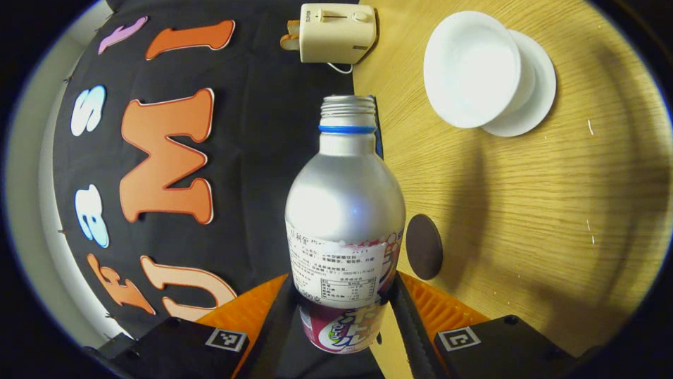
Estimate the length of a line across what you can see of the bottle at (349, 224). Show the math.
True span ≈ 5.4 cm
Edge pixels: (286, 224), (403, 224)
Apparent span = 403 - 286 = 117 px
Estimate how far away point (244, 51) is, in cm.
48.2
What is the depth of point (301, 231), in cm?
9.5
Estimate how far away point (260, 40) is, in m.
0.472
